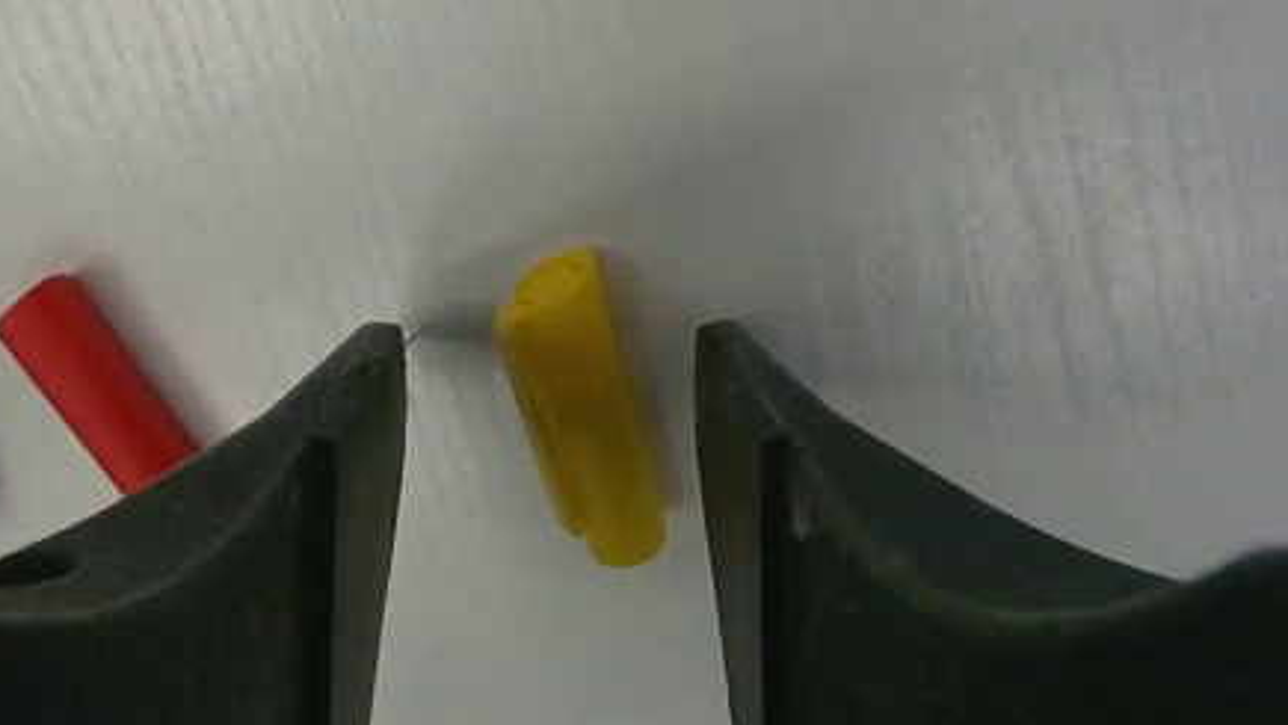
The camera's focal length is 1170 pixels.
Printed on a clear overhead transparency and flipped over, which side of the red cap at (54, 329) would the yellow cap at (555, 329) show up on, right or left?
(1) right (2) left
(2)

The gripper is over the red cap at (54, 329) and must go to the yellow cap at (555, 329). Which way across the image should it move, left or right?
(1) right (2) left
(1)

